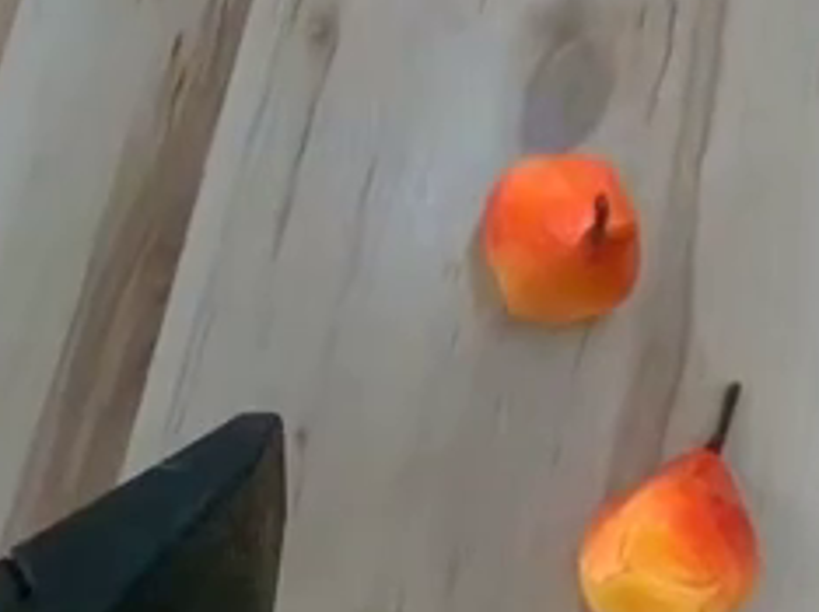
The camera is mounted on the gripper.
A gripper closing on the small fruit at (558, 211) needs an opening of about 3 centimeters.
